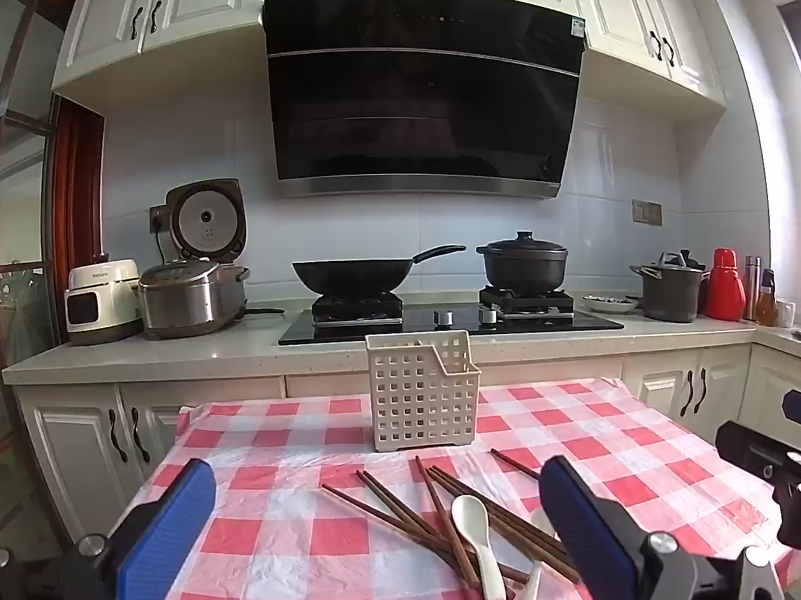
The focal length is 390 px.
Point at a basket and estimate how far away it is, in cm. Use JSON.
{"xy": [423, 376], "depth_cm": 49.9}
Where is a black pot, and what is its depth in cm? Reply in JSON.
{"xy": [523, 265], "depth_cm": 91.5}
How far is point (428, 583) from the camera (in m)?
0.291
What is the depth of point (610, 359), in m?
0.765
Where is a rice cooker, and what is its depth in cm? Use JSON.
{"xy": [101, 302], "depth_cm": 85.8}
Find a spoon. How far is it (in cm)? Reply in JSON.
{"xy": [469, 515], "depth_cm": 36.1}
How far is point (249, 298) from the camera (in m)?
1.256
